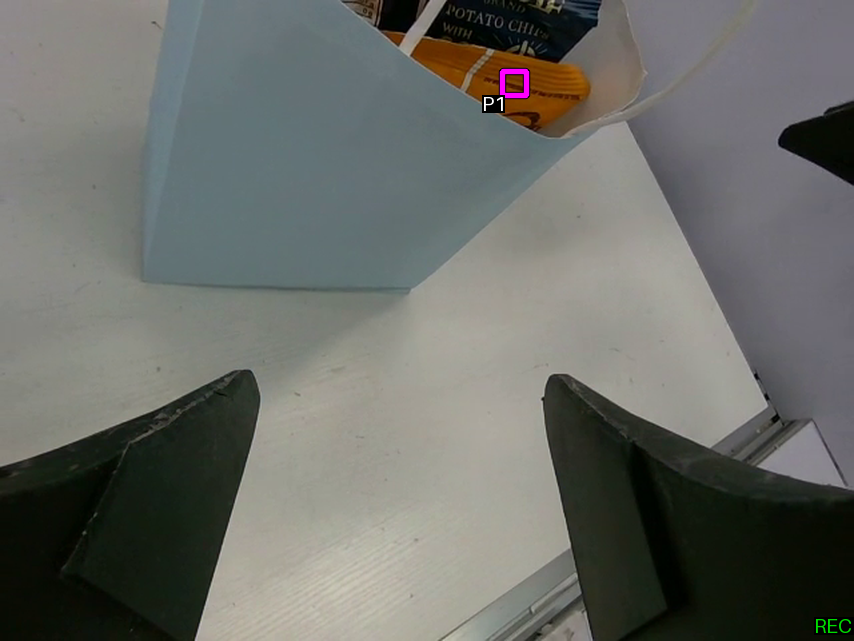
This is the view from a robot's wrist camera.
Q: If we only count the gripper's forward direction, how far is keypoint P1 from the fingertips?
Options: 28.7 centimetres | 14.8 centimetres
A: 14.8 centimetres
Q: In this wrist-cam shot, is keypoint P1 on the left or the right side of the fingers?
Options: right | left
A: right
